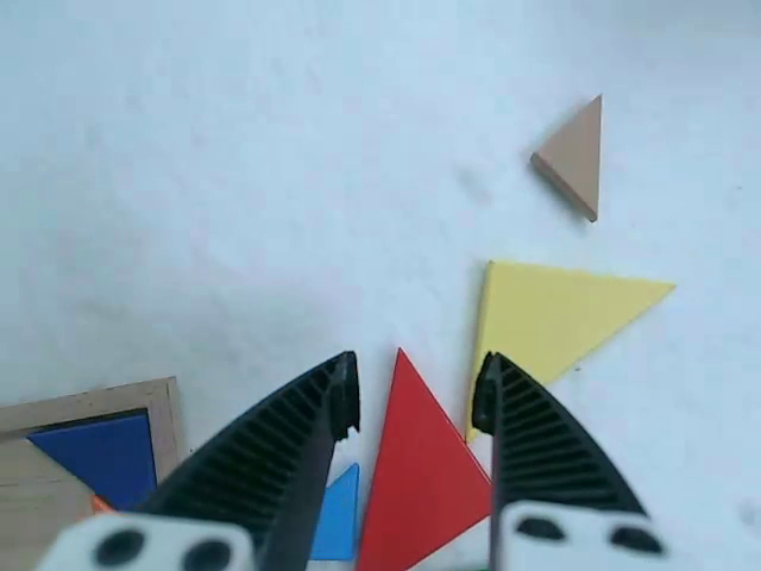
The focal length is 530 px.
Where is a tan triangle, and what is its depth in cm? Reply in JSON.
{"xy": [572, 161], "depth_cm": 19.9}
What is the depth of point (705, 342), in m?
0.201
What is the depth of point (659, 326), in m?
0.202
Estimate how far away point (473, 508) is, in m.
0.196
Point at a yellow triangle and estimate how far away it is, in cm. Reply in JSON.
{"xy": [552, 315], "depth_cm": 19.7}
